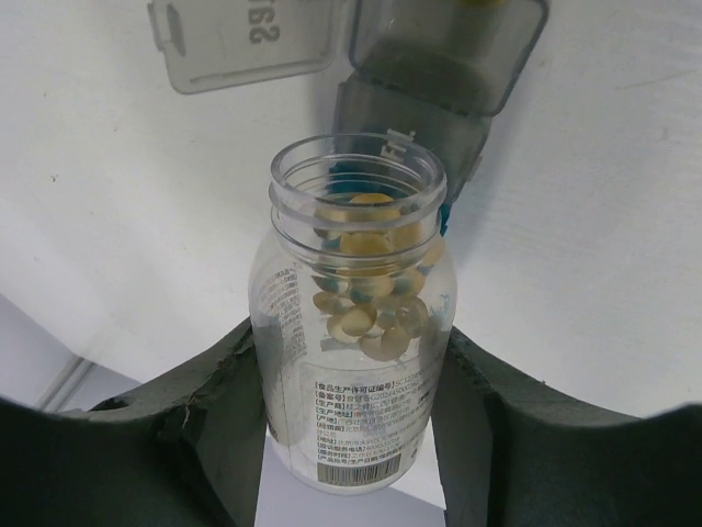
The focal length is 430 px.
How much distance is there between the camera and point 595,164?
122 mm

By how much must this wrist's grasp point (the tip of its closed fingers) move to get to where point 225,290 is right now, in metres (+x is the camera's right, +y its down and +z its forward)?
(-0.083, -0.003, 0.135)

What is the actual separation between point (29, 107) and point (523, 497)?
0.256m

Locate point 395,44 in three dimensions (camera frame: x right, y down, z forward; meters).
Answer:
(0.010, -0.051, 0.098)

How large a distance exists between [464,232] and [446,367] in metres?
0.068

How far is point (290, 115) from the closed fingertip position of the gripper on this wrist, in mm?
74

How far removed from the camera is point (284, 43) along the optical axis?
93mm

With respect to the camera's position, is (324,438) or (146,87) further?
(146,87)

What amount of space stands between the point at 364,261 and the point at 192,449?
0.045 m

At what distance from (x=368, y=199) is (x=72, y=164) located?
206 mm

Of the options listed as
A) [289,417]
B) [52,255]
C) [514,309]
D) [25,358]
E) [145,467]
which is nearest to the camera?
[145,467]

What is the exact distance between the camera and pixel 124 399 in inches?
2.89

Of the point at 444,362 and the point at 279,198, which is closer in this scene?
the point at 279,198

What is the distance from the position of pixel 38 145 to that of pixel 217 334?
186mm

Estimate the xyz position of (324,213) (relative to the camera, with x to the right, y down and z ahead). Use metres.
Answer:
(-0.005, -0.010, 0.081)

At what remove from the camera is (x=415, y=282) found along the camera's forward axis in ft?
0.299

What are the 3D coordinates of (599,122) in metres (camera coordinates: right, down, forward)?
(0.066, -0.039, 0.113)

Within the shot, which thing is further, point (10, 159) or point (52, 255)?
point (52, 255)

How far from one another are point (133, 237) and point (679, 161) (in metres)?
0.281

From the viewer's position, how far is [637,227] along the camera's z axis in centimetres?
13.3

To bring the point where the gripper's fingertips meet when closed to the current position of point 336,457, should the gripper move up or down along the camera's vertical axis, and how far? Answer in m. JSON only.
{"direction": "down", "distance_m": 0.030}

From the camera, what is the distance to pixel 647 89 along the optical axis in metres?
0.103

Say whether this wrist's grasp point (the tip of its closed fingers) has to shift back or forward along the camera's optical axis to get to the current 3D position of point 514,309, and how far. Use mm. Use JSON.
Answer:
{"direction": "forward", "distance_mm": 37}

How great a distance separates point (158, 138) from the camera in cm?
18.7

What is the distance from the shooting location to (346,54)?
0.408ft

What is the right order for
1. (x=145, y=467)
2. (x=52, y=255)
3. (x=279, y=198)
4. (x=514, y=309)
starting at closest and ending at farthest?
(x=145, y=467), (x=279, y=198), (x=514, y=309), (x=52, y=255)

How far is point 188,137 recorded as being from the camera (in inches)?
7.07
